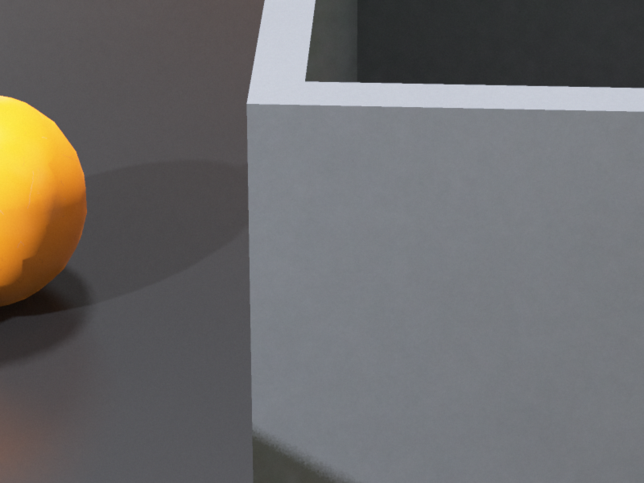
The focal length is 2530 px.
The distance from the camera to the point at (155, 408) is seventy-three centimetres.
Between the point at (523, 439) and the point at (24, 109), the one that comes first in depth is the point at (523, 439).
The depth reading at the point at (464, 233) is forty centimetres.
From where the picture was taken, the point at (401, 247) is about forty centimetres away.
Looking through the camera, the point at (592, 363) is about forty-one centimetres away.
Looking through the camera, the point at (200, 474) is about seventy centimetres away.
